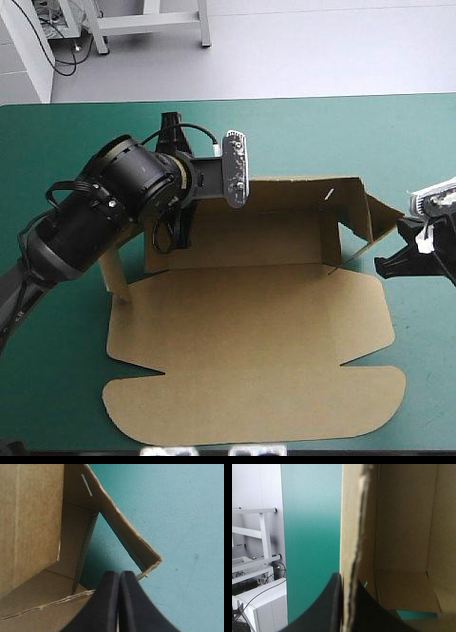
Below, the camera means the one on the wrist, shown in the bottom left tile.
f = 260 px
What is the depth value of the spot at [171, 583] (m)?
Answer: ~0.365m.
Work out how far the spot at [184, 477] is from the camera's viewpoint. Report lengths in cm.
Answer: ~45.5cm.
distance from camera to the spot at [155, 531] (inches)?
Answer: ~15.8in.
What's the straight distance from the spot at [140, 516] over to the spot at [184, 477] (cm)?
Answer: ~12.0cm.
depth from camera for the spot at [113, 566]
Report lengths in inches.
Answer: ~14.7in.
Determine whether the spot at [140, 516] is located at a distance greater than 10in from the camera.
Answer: Yep.
